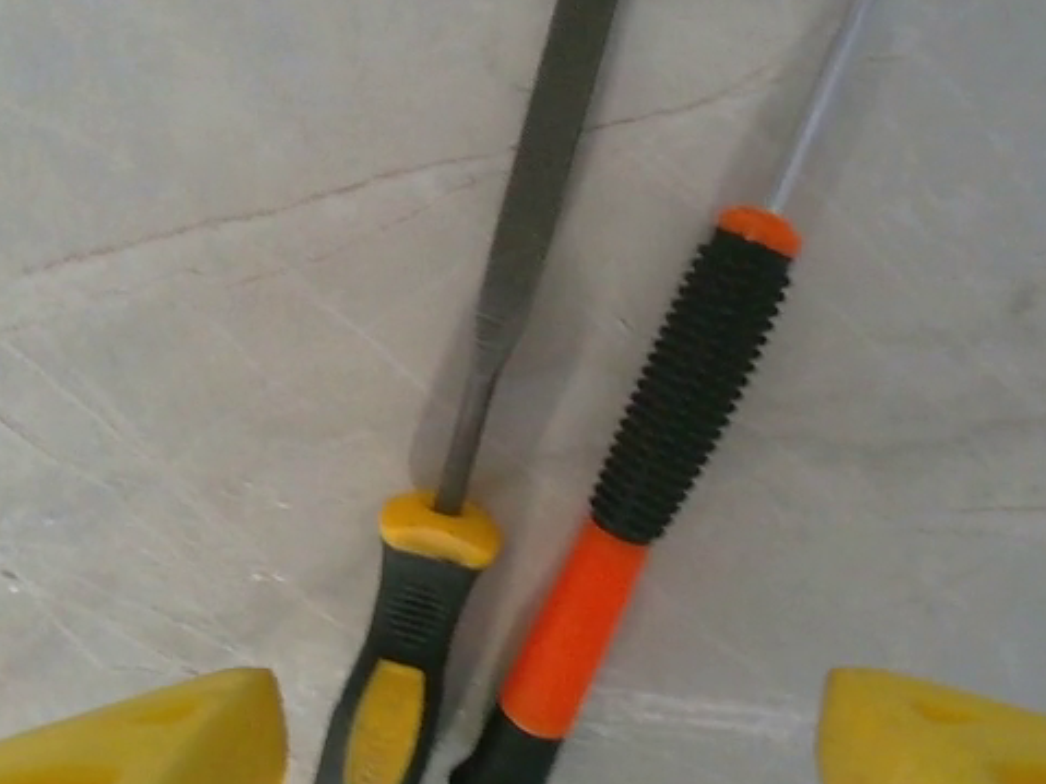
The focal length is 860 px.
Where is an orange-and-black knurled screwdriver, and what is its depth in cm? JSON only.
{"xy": [704, 354], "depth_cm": 11.0}
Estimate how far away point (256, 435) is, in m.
0.125
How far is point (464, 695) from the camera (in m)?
0.135
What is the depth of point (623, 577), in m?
0.120
